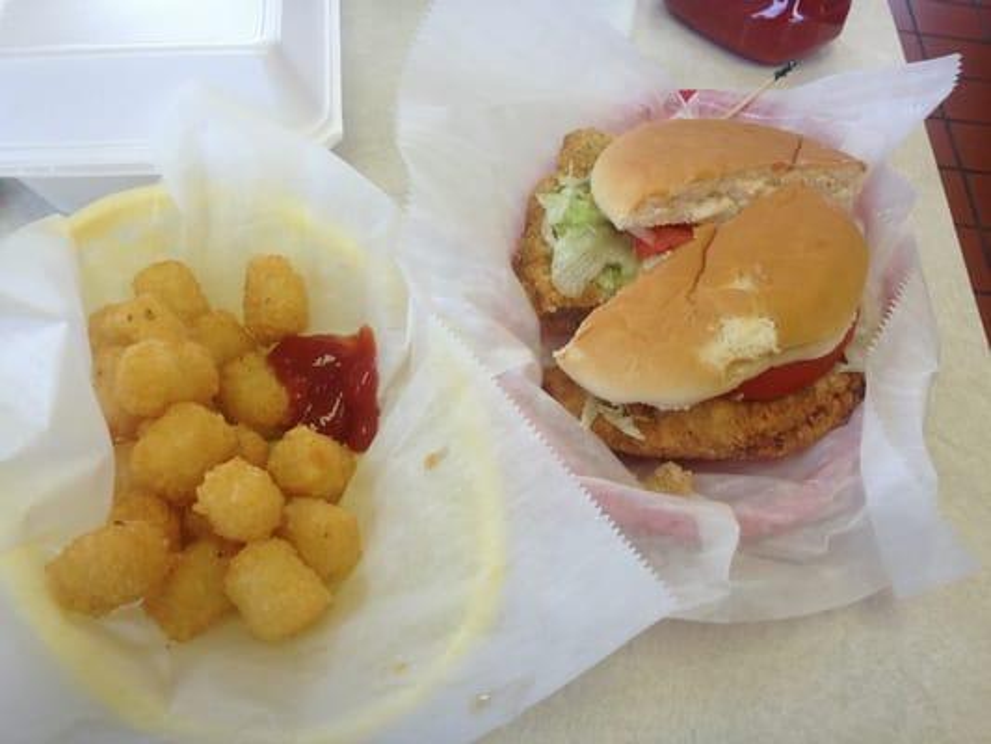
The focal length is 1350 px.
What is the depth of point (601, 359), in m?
0.45
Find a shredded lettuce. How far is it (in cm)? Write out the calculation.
Position in the image: (582, 242)
Edge pixels: (558, 179), (610, 294)
Span in pixels = √((610 - 558)² + (294 - 179)²) = 126 px
True span ≈ 4.6 cm
Distance from the camera = focal length · true span / span in pixels = 1350 · 4.6 / 126 = 49.3 cm
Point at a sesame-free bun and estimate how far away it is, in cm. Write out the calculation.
Position in the image: (726, 304)
Edge pixels: (577, 382), (859, 237)
Span in pixels = √((859 - 577)² + (382 - 237)²) = 317 px
True span ≈ 10.6 cm
Distance from the camera = focal length · true span / span in pixels = 1350 · 10.6 / 317 = 45.1 cm
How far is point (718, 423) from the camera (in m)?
0.46
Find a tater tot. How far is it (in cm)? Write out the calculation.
Position in the image: (108, 568)
Edge pixels: (52, 590), (166, 544)
Span in pixels = √((166 - 52)² + (590 - 544)²) = 123 px
True span ≈ 3.5 cm
Distance from the camera = focal length · true span / span in pixels = 1350 · 3.5 / 123 = 38.4 cm
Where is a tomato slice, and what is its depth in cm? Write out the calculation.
Position in the image: (792, 374)
Edge pixels: (731, 395), (852, 337)
Span in pixels = √((852 - 731)² + (395 - 337)²) = 134 px
True span ≈ 4.6 cm
Distance from the camera = focal length · true span / span in pixels = 1350 · 4.6 / 134 = 46.3 cm
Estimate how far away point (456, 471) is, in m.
0.41
